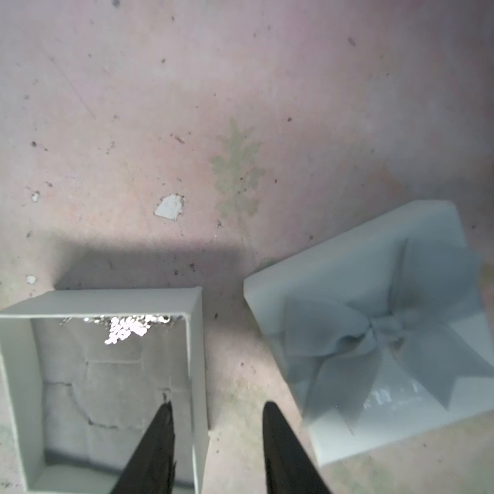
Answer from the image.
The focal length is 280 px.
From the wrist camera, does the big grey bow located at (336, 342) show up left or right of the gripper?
right
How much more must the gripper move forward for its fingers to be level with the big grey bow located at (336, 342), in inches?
0.4
